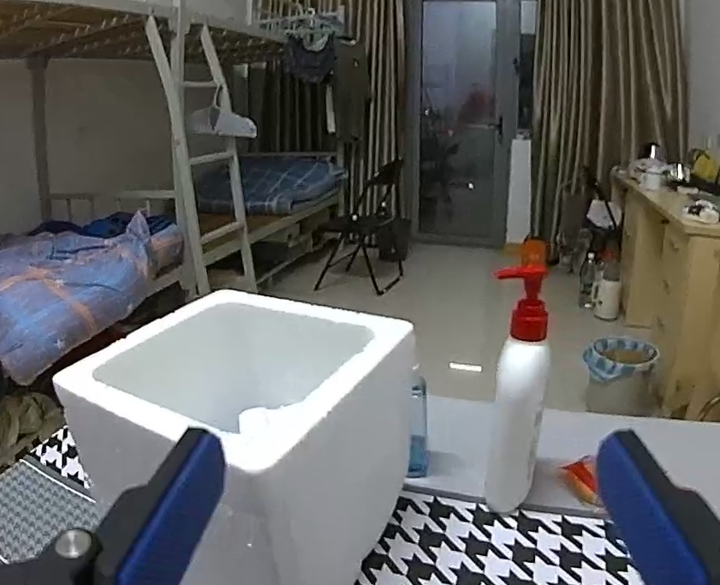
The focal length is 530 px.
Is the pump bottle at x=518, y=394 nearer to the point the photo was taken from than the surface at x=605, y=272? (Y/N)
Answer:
Y
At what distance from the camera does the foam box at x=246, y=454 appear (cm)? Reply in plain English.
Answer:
Along the camera's viewing axis, the foam box at x=246, y=454 is 21.9 cm out.
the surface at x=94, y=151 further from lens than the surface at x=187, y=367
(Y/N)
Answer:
Y
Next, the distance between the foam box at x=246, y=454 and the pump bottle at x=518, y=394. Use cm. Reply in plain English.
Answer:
Going straight from the foam box at x=246, y=454 to the pump bottle at x=518, y=394 covers 20.5 cm.
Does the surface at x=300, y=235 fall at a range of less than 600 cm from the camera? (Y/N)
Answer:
Y
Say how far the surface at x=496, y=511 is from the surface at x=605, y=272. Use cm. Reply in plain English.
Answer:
The surface at x=496, y=511 and the surface at x=605, y=272 sit about 255.1 cm from each other.
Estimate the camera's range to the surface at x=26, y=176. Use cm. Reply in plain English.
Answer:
In this image, the depth of the surface at x=26, y=176 is roughly 219.6 cm.
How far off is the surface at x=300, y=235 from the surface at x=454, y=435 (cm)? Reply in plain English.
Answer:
A string stretched from the surface at x=454, y=435 to the surface at x=300, y=235 would measure 307.9 cm.
